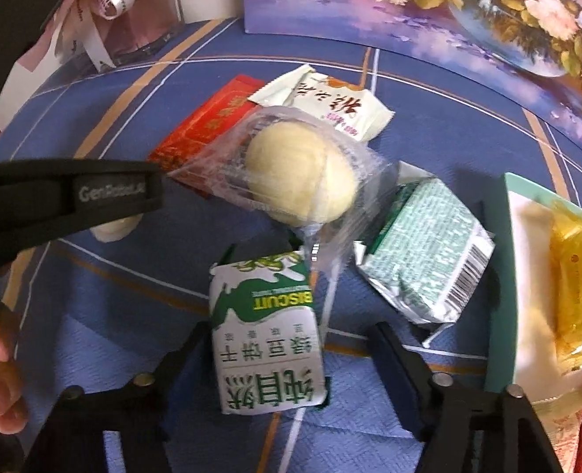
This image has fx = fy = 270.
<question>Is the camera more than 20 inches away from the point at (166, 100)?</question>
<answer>nope</answer>
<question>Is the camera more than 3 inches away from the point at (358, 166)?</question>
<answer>yep</answer>
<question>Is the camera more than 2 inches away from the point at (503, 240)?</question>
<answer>yep</answer>
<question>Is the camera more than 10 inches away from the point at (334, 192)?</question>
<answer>nope</answer>
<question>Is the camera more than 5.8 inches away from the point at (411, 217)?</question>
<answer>nope</answer>
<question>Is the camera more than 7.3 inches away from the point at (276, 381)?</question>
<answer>nope</answer>
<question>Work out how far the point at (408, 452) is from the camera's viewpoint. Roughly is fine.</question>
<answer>roughly 3 inches</answer>
